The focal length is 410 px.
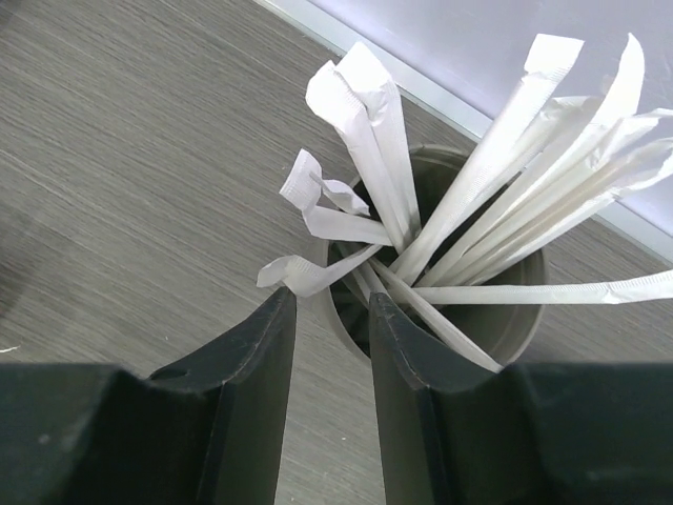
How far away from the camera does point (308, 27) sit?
346 millimetres

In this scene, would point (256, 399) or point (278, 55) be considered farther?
point (278, 55)

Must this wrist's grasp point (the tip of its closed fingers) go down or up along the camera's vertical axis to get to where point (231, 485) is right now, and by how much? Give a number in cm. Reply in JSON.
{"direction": "down", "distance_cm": 2.3}

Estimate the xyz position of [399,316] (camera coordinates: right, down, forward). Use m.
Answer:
(0.017, 0.018, 0.114)

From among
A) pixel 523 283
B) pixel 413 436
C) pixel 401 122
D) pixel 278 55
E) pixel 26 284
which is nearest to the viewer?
pixel 413 436

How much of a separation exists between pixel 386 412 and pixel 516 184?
11.8cm

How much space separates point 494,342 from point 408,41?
10.44 inches

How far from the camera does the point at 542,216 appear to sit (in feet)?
0.547

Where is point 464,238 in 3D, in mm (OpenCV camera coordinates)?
(63, -7, 205)

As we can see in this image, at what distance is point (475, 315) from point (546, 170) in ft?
0.301

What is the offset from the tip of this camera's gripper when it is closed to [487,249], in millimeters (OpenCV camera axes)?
(73, -19, 45)

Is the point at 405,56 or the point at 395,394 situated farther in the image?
the point at 405,56

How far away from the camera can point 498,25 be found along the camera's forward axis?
0.287m

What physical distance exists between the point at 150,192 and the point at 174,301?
0.278ft

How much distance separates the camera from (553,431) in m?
0.031

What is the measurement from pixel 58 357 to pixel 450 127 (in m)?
0.351

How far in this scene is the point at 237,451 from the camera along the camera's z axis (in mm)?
65

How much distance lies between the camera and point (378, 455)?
31.8cm

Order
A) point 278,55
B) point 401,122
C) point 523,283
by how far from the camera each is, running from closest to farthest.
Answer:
point 401,122 → point 523,283 → point 278,55

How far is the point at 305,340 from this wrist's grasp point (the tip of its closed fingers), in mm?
177

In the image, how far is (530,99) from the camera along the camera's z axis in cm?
15.0

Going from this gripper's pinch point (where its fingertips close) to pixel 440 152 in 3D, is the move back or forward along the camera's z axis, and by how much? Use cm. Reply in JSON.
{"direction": "forward", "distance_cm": 3.7}

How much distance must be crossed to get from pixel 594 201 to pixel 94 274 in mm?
313

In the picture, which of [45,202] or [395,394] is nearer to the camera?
[395,394]

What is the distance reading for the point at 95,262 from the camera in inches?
11.83

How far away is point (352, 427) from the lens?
1.040 feet

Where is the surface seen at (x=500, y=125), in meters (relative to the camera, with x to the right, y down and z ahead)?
(0.065, -0.051, 0.164)
